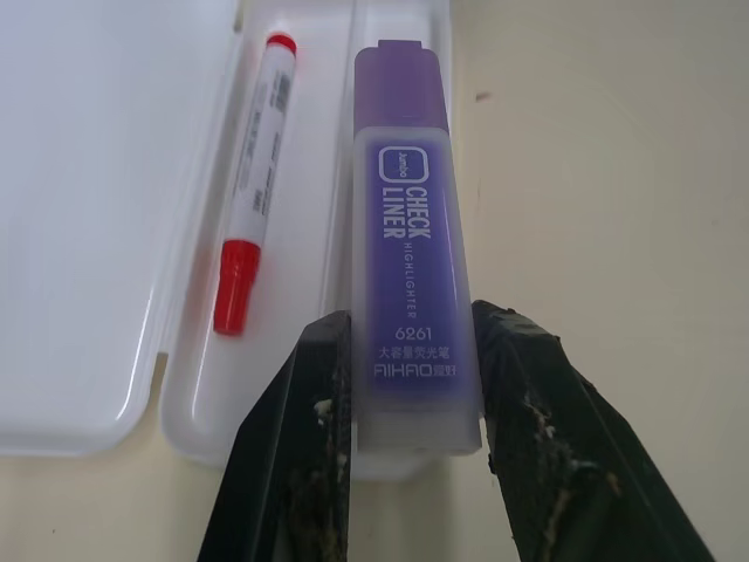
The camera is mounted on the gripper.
Does the lavender marker at (410, 268) fit in 1 centimeter of space side to side?
No.

Does the red marker at (252, 187) fit in 2.4 centimeters of space side to side?
Yes.

Which one is more in the foreground, the lavender marker at (410, 268) or the red marker at (252, 187)? Tell me briefly.
The lavender marker is closer to the camera.

